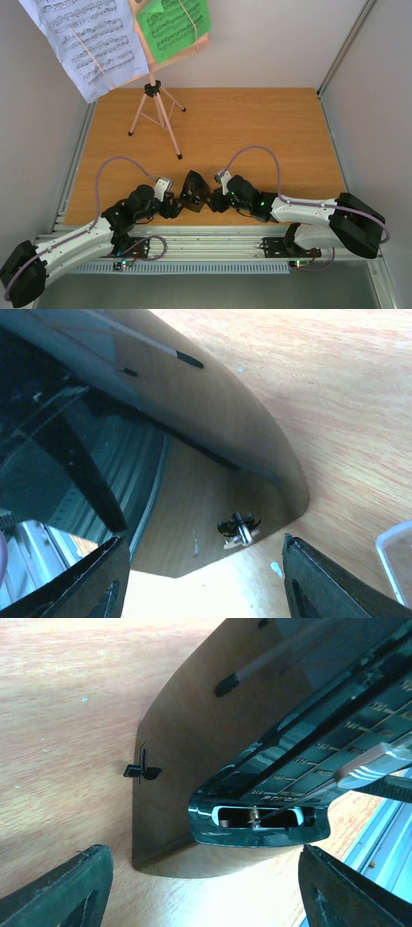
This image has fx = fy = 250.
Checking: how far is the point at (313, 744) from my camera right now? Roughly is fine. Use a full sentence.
Measured from the camera, the point at (313, 744) is 0.07 meters away.
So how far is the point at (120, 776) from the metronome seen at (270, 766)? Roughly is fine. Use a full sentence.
The real-world distance between the point at (120, 776) and the metronome seen at (270, 766) is approximately 0.10 meters.
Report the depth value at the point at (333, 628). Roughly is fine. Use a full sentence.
The estimated depth of the point at (333, 628) from the camera is 0.06 meters.
